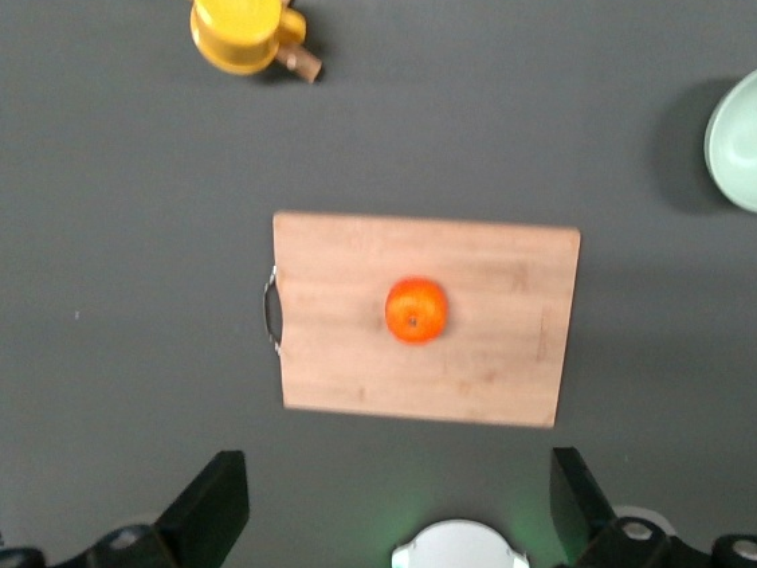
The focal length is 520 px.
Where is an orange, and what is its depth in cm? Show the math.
Location: (416, 306)
Opposite edges: (416, 277), (416, 343)
Span in pixels = 343 − 277 = 66 px
True span ≈ 7.1 cm
Distance = focal length × true span ÷ span in pixels = 520 × 7.1 ÷ 66 = 55.9 cm
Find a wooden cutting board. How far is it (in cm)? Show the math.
Location: (490, 371)
Opposite edges: (283, 309), (567, 328)
Span in pixels = √((567 − 283)² + (328 − 309)²) = 285 px
True span ≈ 32.3 cm
Distance = focal length × true span ÷ span in pixels = 520 × 32.3 ÷ 285 = 58.9 cm
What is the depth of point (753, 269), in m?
0.56
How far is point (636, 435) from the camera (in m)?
0.63
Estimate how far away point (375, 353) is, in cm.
60.7
